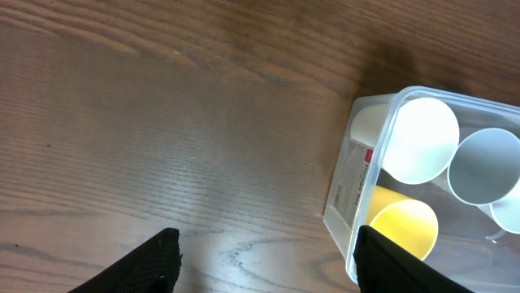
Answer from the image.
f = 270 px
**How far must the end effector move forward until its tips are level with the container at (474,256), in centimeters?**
roughly 20.3cm

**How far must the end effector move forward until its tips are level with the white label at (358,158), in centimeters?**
roughly 15.5cm

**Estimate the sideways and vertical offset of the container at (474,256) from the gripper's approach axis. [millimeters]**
right 311mm, down 240mm

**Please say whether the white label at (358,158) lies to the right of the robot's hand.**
yes

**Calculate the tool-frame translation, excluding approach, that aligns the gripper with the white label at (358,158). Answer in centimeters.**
right 9.5cm, down 5.1cm

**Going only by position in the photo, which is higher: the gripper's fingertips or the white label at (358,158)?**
the white label at (358,158)

